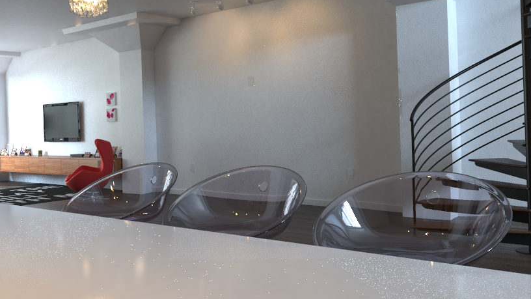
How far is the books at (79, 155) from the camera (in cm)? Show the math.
Opposite edges: (70, 155), (92, 154)
True size ~ 44.7 cm
Size in pixels = sqrt((92 - 70)**2 + (155 - 154)**2) = 22 px
Focal length ~ 580 px
Distance from the camera = focal length * true size / size in pixels = 580 * 44.7 / 22 = 1178.5 cm
